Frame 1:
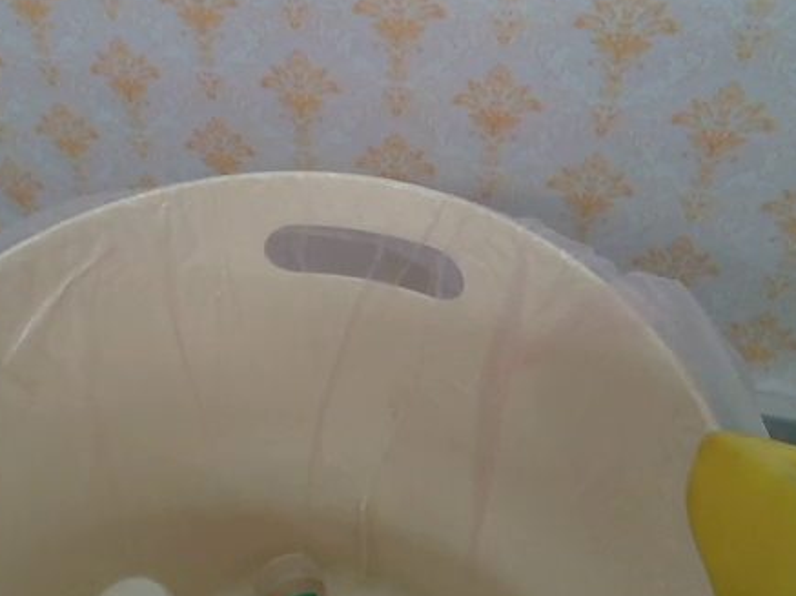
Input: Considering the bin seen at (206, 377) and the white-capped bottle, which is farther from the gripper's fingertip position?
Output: white-capped bottle
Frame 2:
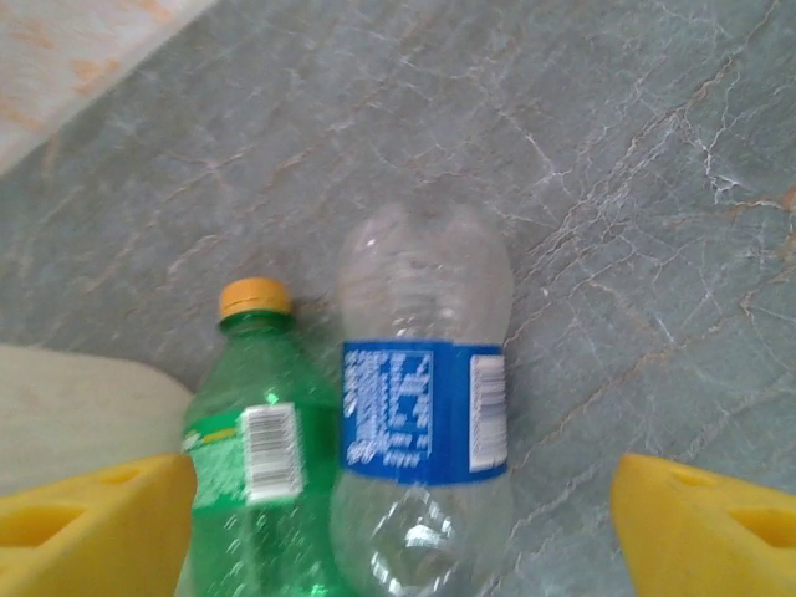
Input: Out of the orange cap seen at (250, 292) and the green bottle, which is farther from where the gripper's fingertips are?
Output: orange cap
